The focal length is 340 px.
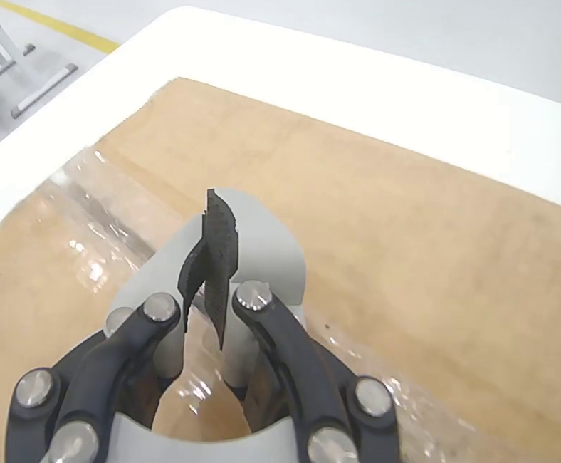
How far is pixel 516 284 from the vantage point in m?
0.136

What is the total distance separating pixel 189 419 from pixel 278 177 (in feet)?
0.383

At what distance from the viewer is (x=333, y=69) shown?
0.465m

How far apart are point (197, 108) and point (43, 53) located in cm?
251.3

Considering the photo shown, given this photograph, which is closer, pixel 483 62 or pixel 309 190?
pixel 309 190

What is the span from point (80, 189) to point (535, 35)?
163.6 centimetres

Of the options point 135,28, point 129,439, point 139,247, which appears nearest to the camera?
point 129,439

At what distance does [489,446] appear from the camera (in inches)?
4.48

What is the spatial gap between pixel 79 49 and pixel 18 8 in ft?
4.727

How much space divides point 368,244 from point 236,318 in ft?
0.275

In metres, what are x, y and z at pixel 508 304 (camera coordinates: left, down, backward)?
(-0.080, 0.026, -0.134)

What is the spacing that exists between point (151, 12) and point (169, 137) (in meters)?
2.256

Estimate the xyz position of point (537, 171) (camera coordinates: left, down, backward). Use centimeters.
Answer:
(-23.3, -5.5, -34.1)

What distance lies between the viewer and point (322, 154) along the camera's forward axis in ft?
0.599

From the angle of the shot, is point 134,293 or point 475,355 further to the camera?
point 475,355

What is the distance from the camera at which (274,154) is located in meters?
0.188

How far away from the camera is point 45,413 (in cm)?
5.9

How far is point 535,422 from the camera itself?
0.379 feet

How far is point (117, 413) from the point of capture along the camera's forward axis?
0.200 ft

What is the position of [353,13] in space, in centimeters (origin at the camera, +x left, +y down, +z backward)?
(-32.5, -96.5, -152.4)

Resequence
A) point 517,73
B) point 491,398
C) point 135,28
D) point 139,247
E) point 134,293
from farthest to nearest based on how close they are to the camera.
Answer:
point 135,28
point 517,73
point 139,247
point 491,398
point 134,293

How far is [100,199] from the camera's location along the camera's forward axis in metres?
0.189

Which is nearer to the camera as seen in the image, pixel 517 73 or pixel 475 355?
pixel 475 355
